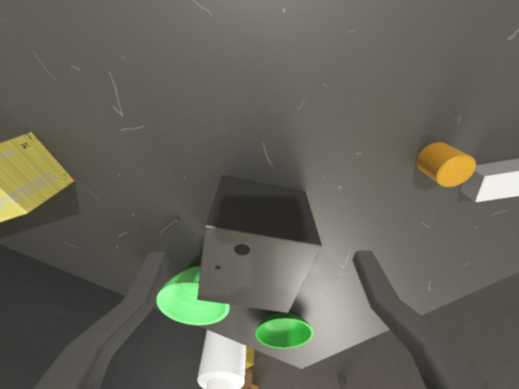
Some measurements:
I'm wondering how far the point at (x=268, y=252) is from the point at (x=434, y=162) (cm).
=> 15.4
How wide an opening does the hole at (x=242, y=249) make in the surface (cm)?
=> 1.2
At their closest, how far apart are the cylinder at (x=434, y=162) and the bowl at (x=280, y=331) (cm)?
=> 24.0
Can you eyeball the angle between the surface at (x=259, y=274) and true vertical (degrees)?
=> 90
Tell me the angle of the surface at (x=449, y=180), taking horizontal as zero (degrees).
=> 0
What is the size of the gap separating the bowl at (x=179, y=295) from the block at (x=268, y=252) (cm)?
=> 2.7
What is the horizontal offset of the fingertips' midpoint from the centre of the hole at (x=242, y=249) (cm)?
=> 2.8
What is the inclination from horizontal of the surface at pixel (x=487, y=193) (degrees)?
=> 0
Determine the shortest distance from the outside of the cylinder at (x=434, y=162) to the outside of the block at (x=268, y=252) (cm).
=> 10.2
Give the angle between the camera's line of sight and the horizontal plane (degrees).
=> 58
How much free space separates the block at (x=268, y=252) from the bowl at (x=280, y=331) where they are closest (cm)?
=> 10.7
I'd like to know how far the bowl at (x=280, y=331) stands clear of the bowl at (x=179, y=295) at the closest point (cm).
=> 7.0
